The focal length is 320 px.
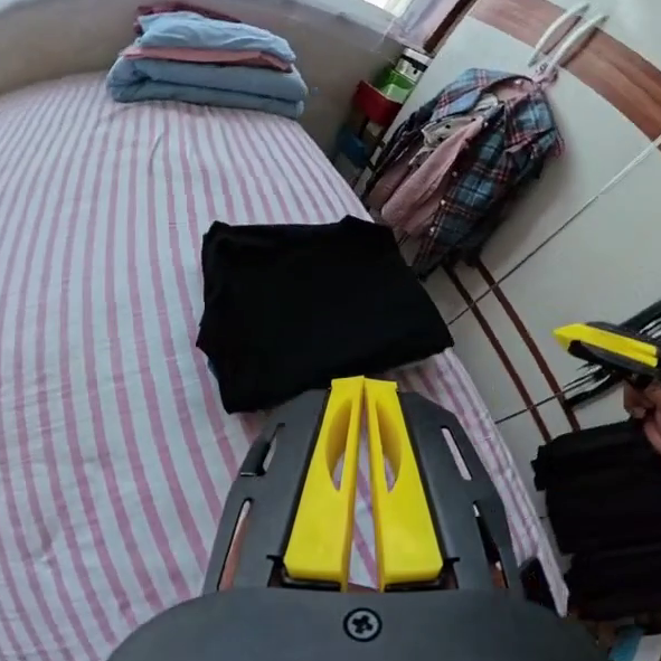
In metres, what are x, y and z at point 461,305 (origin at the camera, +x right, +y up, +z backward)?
(0.580, 0.122, -1.337)

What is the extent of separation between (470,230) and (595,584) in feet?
4.588

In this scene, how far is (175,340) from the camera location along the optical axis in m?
0.430

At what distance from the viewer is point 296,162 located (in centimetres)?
78.1

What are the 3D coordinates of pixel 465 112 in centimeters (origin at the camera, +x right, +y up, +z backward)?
(45.7, 79.7, -92.7)

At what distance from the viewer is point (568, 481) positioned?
0.791 metres

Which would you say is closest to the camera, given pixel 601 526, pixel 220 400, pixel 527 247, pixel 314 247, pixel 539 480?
pixel 220 400

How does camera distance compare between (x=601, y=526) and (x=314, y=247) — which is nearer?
(x=314, y=247)

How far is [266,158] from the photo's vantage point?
2.452 ft

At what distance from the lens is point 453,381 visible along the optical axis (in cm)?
55.6

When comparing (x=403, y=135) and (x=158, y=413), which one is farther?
(x=403, y=135)

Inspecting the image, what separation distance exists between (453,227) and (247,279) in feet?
2.906

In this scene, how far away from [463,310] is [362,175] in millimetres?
927

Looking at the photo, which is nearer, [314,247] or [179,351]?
[179,351]

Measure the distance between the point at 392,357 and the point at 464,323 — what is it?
100.3 centimetres

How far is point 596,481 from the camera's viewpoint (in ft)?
2.302

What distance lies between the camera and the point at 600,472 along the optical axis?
70.3cm

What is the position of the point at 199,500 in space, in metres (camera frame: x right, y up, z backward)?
(-0.164, -0.200, -0.329)

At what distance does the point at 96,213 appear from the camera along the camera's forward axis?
487 mm

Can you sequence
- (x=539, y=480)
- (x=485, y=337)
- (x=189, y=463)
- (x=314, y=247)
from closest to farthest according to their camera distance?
(x=189, y=463) → (x=314, y=247) → (x=539, y=480) → (x=485, y=337)

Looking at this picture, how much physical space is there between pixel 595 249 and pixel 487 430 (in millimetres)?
798

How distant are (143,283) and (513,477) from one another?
2.419 feet

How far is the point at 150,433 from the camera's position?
1.158 ft
